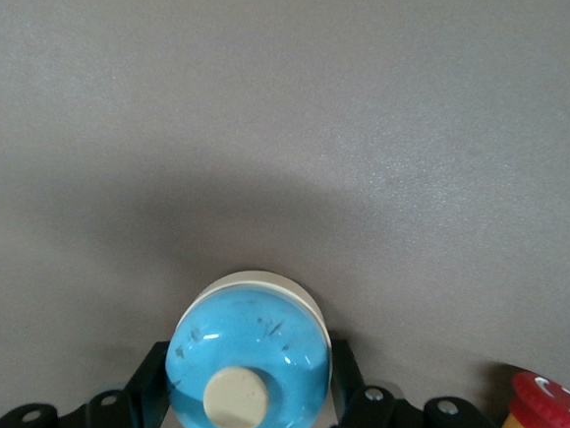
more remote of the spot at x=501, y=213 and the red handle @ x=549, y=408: the spot at x=501, y=213
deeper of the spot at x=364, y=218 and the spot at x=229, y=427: the spot at x=364, y=218
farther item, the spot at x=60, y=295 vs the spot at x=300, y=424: the spot at x=60, y=295
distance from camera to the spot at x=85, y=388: 16.0 cm
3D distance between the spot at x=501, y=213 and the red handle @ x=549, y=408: 6.7 cm
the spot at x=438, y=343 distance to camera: 14.9 cm
